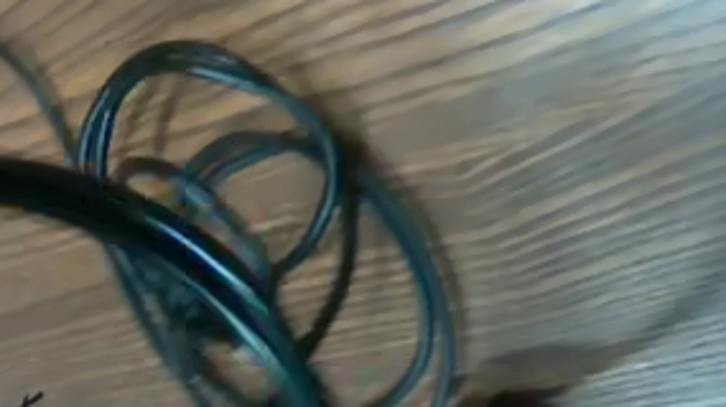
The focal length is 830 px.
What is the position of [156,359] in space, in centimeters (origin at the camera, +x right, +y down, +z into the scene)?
(-7.4, 5.7, 31.0)

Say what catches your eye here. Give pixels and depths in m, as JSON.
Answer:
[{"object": "coil", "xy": [436, 326], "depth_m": 0.252}]

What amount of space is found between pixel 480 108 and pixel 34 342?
0.213 metres

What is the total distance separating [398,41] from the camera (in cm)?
23.2

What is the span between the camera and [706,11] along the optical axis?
19.3cm

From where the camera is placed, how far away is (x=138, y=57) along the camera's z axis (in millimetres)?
275

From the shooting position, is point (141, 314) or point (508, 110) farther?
point (141, 314)

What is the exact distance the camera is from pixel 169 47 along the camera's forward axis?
0.268 metres

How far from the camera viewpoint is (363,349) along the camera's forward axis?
26.7cm

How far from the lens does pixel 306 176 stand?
0.259m

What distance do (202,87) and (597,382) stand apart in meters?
0.151

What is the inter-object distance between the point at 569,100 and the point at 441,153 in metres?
0.040

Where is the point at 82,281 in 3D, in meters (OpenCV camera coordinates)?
(-0.103, 0.029, 0.317)

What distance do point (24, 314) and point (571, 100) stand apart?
0.772 feet

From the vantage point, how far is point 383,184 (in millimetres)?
247

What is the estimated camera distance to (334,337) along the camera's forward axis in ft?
0.887

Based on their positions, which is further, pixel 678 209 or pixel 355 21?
pixel 355 21
